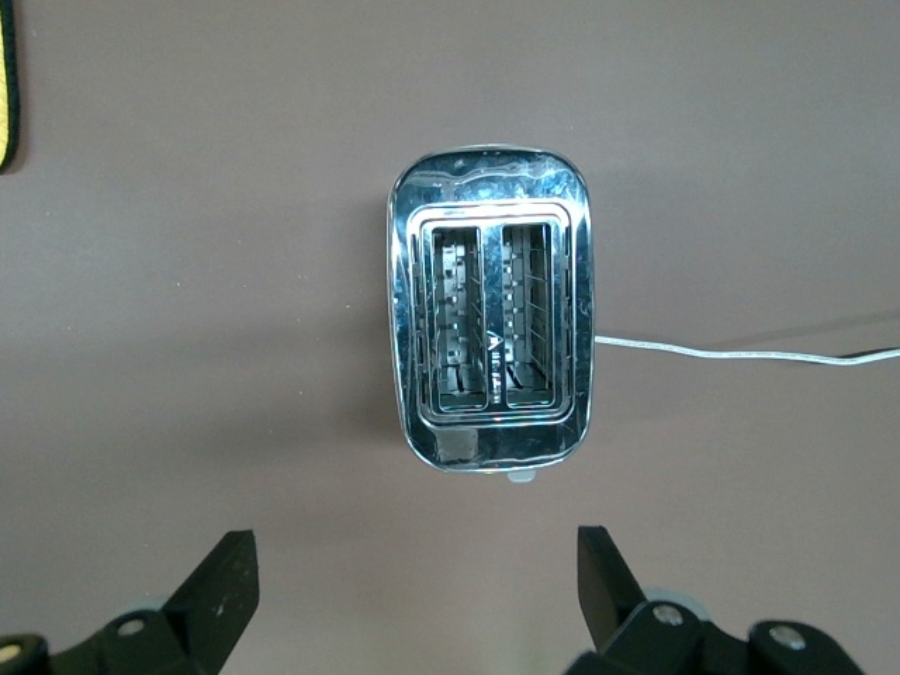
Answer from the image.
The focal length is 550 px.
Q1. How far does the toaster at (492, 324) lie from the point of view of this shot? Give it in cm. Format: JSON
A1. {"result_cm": 41.0}

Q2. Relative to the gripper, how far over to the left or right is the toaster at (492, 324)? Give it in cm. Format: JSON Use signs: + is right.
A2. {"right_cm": 4.3}

